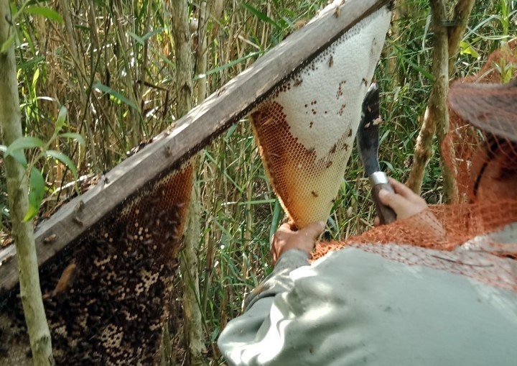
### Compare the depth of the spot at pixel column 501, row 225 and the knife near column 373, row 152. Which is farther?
the knife near column 373, row 152

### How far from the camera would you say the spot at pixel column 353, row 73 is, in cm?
~147.5 cm

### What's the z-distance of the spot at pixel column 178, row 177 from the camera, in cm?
~137.6 cm

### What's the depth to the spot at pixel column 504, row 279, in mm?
~1078 mm

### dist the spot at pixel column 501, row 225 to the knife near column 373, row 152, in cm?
~44.1 cm

